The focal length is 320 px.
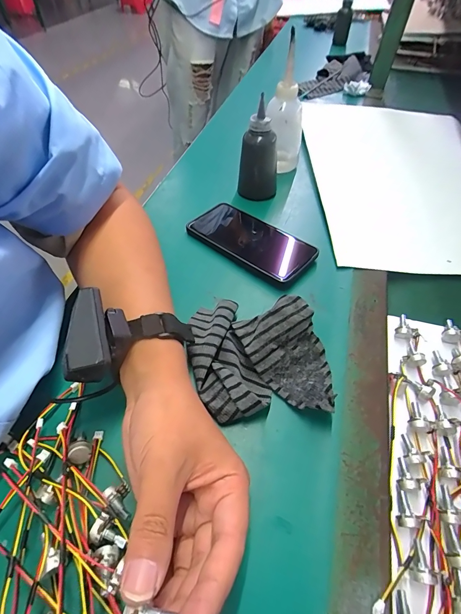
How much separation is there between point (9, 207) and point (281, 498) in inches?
11.93

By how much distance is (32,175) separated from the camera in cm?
24.6

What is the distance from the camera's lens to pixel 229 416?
27.1 centimetres

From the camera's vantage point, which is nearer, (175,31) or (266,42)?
(175,31)

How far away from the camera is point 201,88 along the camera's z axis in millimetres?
1134

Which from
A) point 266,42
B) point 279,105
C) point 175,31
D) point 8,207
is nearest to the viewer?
point 8,207

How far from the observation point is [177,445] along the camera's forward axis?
197 mm

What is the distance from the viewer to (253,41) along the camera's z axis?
3.521 ft

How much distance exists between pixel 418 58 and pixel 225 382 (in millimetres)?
1277

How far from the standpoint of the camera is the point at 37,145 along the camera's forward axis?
0.24 metres

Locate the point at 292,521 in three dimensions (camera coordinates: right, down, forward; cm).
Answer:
(4.5, 15.6, 23.5)

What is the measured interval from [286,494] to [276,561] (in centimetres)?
4.2

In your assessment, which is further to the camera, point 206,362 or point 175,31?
point 175,31

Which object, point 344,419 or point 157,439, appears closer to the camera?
point 157,439

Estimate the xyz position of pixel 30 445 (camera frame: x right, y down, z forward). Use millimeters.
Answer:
(-160, 110, 258)

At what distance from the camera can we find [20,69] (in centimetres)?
21.2

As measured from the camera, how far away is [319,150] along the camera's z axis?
100.9 centimetres

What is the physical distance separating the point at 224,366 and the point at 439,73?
1.37 m

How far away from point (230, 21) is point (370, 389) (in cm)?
119.2

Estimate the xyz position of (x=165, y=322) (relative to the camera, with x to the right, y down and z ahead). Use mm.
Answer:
(-55, 13, 276)

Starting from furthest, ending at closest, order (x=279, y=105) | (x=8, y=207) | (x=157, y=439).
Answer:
(x=279, y=105)
(x=8, y=207)
(x=157, y=439)

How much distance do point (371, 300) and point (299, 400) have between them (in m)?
0.16

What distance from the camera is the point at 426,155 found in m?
0.88
